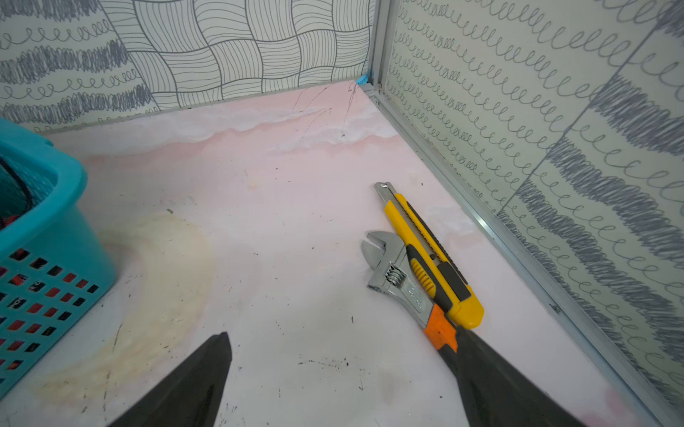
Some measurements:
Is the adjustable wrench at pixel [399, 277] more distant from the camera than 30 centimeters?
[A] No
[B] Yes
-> A
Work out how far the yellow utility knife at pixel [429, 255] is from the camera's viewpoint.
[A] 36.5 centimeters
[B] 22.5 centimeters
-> B
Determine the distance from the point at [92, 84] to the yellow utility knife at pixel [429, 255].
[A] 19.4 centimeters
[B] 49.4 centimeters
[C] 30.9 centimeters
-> B
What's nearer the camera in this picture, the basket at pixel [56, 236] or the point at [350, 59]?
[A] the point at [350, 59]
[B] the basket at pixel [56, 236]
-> B
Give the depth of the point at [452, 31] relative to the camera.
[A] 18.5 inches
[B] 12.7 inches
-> B
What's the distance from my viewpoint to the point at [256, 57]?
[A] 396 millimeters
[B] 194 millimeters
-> A
